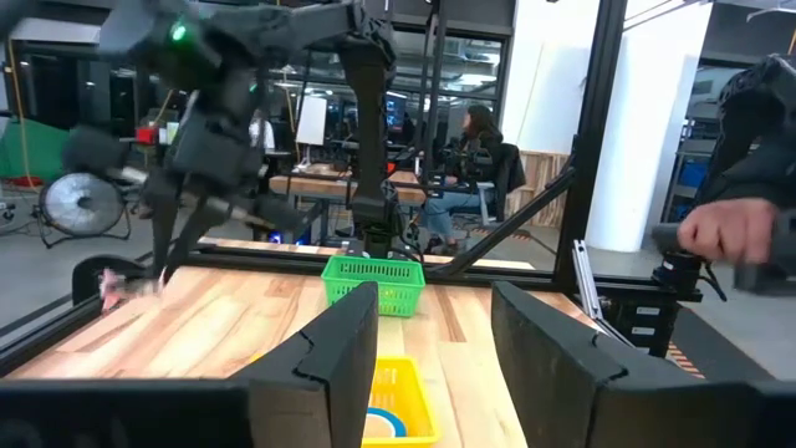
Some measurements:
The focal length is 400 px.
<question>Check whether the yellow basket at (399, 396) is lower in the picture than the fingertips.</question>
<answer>Yes.</answer>
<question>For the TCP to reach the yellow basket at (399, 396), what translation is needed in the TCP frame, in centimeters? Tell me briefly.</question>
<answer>Estimate: 1.2 cm left, 22.8 cm down and 21.0 cm forward.</answer>
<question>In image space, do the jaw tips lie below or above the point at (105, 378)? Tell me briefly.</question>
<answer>In the frame, the jaw tips are above the point at (105, 378).</answer>
